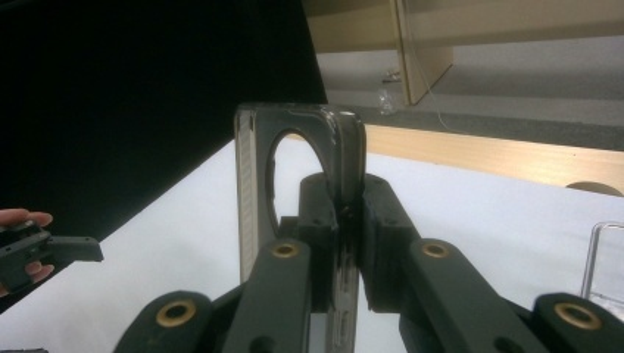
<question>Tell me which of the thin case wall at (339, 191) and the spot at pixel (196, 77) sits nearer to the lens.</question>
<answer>the thin case wall at (339, 191)</answer>
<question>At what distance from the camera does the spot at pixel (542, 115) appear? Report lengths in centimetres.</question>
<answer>146.6cm</answer>
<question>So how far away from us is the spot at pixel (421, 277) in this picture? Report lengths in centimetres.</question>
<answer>6.2cm</answer>
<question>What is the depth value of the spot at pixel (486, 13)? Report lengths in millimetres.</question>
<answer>1389mm</answer>
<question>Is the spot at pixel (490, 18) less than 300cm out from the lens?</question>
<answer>yes</answer>
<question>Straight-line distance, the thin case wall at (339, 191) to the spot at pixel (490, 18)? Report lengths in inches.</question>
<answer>65.6in</answer>
